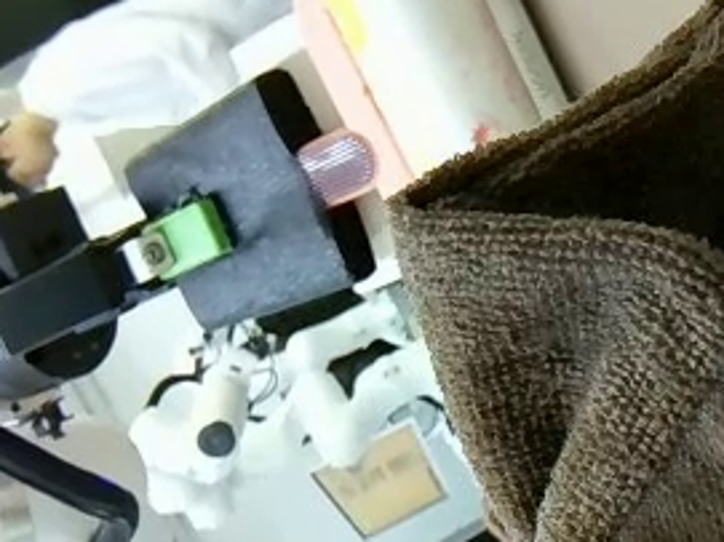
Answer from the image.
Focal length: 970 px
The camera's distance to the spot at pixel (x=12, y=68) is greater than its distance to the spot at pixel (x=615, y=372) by 542.6 cm.
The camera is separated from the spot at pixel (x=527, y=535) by 12.7 cm.
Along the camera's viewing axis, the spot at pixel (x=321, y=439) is 214.4 cm out.
